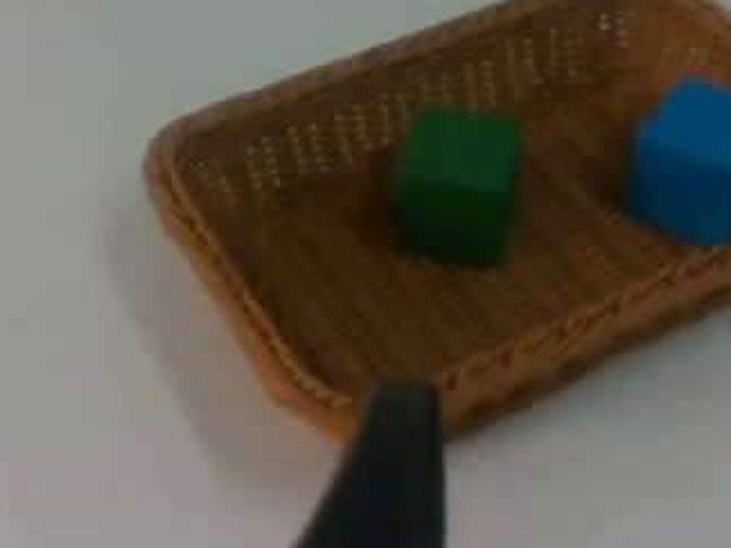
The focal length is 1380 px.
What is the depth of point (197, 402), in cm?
58.0
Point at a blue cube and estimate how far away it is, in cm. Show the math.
Pixel: (705, 149)
Edge pixels: (679, 233), (727, 90)
Size in the image = sqrt((727 - 679)**2 + (233 - 90)**2) = 151 px
Actual size ~ 6.8 cm
Distance = focal length * actual size / size in the image = 1380 * 6.8 / 151 = 62.1 cm
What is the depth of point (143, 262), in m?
0.642
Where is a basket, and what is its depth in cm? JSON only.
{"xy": [269, 183], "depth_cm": 64.3}
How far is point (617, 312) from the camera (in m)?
0.528
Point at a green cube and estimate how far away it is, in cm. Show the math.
Pixel: (454, 188)
Edge pixels: (446, 259), (464, 112)
Size in the image = sqrt((464 - 446)**2 + (259 - 112)**2) = 148 px
Actual size ~ 6.6 cm
Distance = focal length * actual size / size in the image = 1380 * 6.6 / 148 = 61.5 cm
